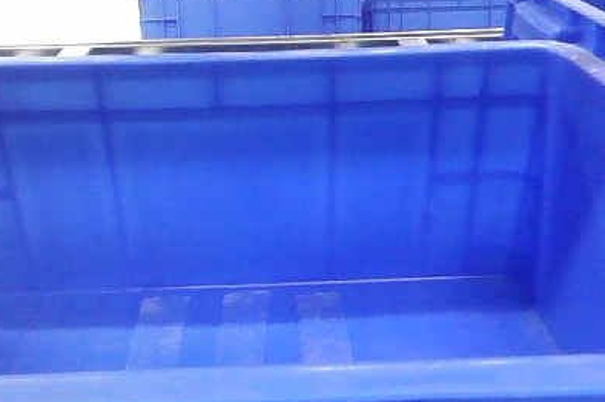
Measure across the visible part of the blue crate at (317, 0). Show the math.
True span ≈ 32.2 cm
Opposite edges: (141, 6), (362, 1)
Span in the image = sqrt((362 - 141)^2 + (6 - 1)^2) = 221 px
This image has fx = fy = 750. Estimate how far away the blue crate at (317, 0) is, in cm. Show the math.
Depth = focal length * true span / span in the image = 750 * 32.2 / 221 = 109.3 cm
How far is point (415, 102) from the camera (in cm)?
43.7
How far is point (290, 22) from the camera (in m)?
1.097
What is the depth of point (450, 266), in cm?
48.9
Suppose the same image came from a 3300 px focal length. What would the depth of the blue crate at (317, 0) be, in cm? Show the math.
Depth = focal length * true span / span in the image = 3300 * 32.2 / 221 = 480.8 cm
